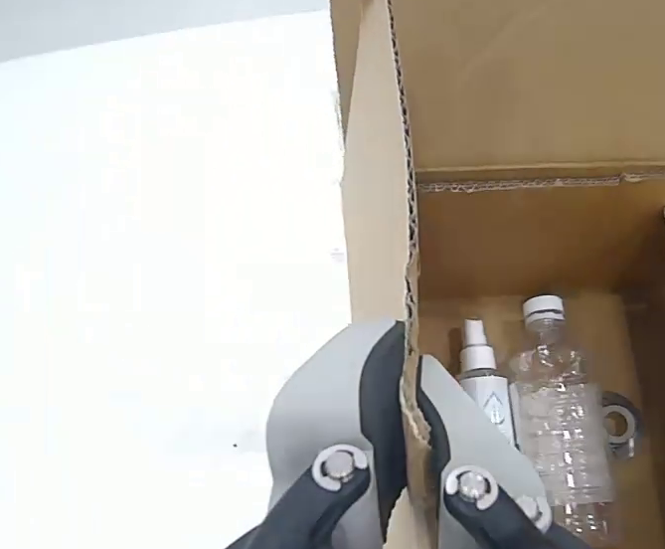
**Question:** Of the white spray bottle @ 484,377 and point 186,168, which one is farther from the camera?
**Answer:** point 186,168

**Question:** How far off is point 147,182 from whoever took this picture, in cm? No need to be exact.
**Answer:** approximately 47cm

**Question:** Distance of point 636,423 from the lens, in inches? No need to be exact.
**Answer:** approximately 12in

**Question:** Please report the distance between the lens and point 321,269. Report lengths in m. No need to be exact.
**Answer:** approximately 0.42m

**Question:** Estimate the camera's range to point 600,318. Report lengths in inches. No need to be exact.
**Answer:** approximately 14in

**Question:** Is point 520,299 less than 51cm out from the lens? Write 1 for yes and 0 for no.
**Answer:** 1

